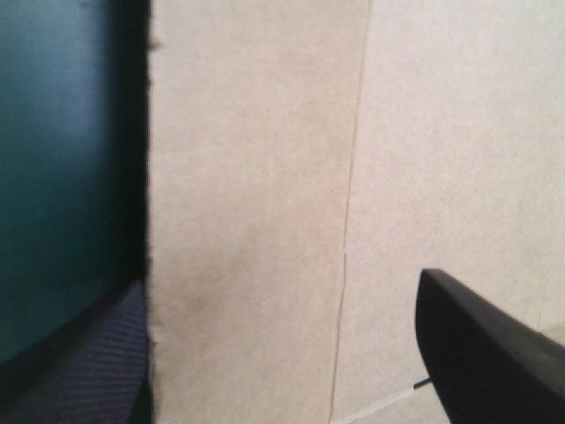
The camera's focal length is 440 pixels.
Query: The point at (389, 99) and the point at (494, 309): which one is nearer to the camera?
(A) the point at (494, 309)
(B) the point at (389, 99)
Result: (A)
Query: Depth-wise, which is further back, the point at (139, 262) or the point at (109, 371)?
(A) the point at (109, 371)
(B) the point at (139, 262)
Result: (B)
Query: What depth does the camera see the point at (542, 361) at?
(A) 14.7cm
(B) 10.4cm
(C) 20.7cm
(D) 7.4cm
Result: (D)
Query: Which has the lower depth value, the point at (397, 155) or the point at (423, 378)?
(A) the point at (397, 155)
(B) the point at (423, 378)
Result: (A)
